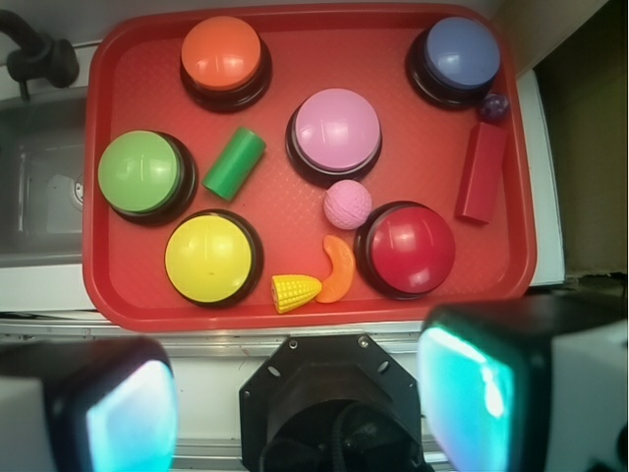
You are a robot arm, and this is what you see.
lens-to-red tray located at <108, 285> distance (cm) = 28.7
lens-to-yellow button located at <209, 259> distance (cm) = 25.7
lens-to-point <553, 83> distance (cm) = 30.5
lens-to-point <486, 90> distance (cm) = 29.8
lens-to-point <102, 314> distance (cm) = 27.4
